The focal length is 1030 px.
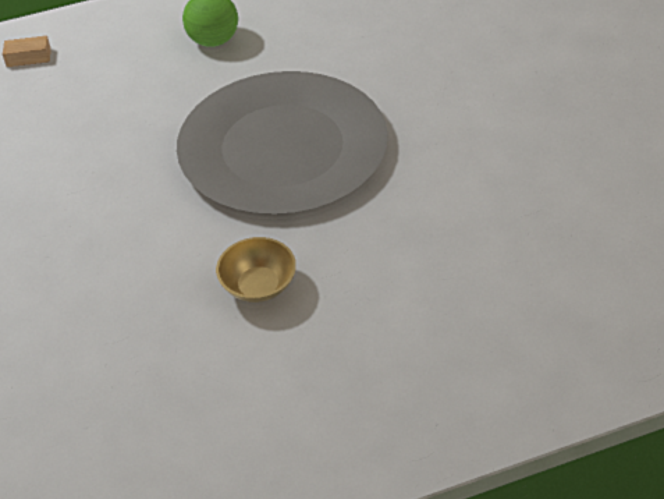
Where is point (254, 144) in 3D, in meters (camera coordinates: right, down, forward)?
(-0.097, -0.130, 1.266)

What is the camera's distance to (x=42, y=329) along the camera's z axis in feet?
3.58

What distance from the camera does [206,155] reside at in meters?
1.25

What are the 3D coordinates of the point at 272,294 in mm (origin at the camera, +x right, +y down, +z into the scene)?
(-63, 47, 1073)

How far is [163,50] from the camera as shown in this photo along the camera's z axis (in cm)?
141.0

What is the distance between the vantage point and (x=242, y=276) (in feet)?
3.69

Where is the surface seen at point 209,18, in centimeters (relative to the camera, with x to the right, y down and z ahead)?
(-16.4, -30.8, 135.7)

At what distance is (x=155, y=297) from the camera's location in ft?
3.65

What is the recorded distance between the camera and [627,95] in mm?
1302

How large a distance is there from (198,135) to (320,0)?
0.33 metres

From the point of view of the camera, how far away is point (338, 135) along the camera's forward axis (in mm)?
1270

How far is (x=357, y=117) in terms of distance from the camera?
1280 millimetres

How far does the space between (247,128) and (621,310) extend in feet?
1.65

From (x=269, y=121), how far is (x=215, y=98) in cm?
8.1

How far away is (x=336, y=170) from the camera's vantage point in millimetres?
1223
